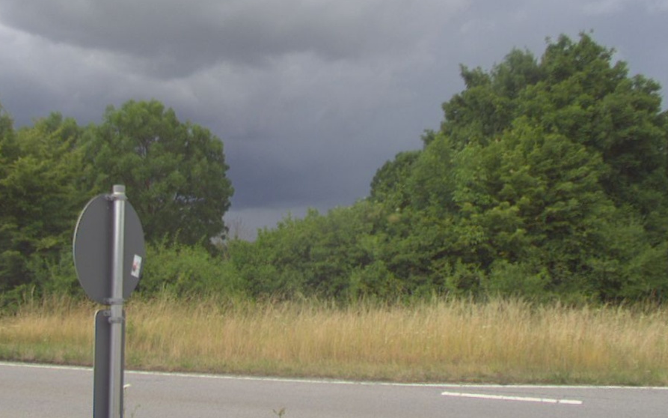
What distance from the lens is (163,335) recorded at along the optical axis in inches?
579

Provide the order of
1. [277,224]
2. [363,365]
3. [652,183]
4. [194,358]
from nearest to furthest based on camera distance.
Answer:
[363,365], [194,358], [277,224], [652,183]

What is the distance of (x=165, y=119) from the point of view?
29540 mm

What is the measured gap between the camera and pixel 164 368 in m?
11.0

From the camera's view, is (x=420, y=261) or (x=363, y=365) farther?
(x=420, y=261)

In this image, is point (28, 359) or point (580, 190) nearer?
point (28, 359)

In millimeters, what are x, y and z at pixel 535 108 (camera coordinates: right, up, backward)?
(6737, 3299, -26957)

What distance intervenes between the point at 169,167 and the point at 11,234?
775 cm

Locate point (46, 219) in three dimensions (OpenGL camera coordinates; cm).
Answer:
(-878, -28, -2181)

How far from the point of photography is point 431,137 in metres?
31.3

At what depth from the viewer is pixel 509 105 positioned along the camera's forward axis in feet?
94.6

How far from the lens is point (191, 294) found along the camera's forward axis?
21.1 m

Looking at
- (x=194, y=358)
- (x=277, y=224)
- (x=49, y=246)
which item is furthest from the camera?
(x=277, y=224)

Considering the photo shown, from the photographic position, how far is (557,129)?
2629 cm

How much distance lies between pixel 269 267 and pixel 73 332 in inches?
347

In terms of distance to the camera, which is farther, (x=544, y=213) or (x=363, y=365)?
(x=544, y=213)

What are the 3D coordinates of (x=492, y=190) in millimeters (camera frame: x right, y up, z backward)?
(5097, 572, -25665)

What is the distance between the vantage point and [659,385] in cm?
1056

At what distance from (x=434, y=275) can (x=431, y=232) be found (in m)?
1.42

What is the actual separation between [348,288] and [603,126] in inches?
409

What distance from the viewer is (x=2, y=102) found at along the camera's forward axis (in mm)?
21915

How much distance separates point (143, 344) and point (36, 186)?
9.30m

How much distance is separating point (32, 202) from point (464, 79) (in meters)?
18.2
